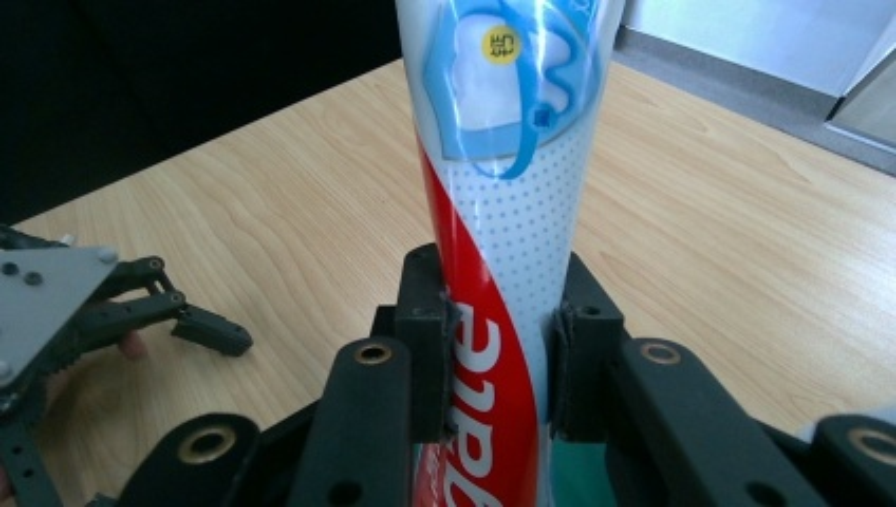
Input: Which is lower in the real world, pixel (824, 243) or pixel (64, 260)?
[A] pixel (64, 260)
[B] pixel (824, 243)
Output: B
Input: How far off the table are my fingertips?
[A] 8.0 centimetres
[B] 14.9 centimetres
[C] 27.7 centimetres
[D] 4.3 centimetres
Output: B
